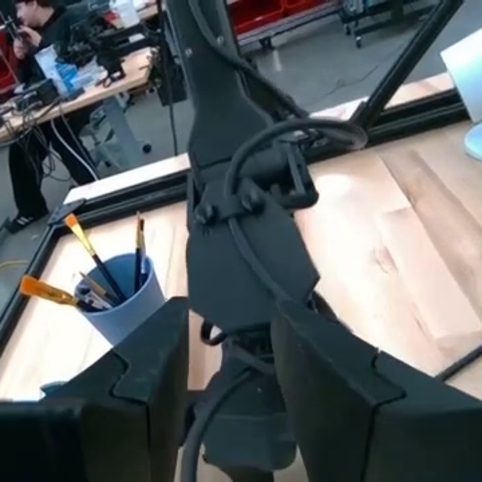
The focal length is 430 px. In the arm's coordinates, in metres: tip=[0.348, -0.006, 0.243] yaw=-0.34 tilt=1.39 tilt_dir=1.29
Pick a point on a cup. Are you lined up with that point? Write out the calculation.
Cup: at (115, 322)
Going straight down, the gripper lands: below the image
Gap right in the image ~ -0.133 m
Gap up in the image ~ 0.208 m
Image right, in the arm's axes = (cos(yaw), sin(yaw)) = (cos(-0.34), sin(-0.34)) = (0.943, -0.333)
Image up, in the arm's axes = (-sin(yaw), cos(yaw)) = (0.333, 0.943)
Move = gap right * image right + gap up * image up = -0.133 * (0.943, -0.333) + 0.208 * (0.333, 0.943) = (-0.056, 0.240) m
New position = tip + move = (0.348, -0.006) + (-0.056, 0.240) = (0.292, 0.234) m
Length of the move = sqrt((-0.056)**2 + 0.240**2) = 0.246 m
Lined up (within 0.02 m)? 0.246 >= 0.02, so no
